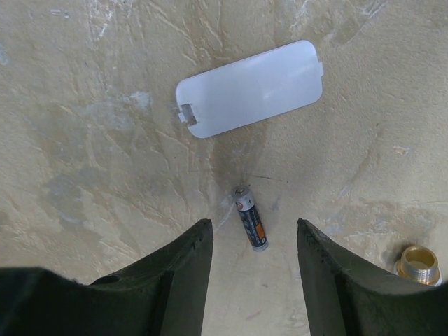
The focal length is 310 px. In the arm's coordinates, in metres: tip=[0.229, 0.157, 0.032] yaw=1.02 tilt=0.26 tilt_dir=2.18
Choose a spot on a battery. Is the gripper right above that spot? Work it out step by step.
Battery: at (250, 227)
Going straight down, the gripper lands at: (252, 209)
Error right in the picture ≈ -0.002 m
Error up in the picture ≈ -0.013 m
Picture right, in the arm's axes = (cos(yaw), sin(yaw)) = (cos(1.02), sin(1.02)) = (0.523, 0.852)
Picture up, in the arm's axes = (-sin(yaw), cos(yaw)) = (-0.852, 0.523)
Move = error right · picture right + error up · picture up = -0.002 · (0.523, 0.852) + (-0.013) · (-0.852, 0.523) = (0.010, -0.009) m
New position = tip + move = (0.229, 0.157) + (0.010, -0.009) = (0.239, 0.148) m
Length of the move = √(0.010² + (-0.009)²) = 0.013 m
Lined up (within 0.02 m)? 0.013 < 0.02, so yes
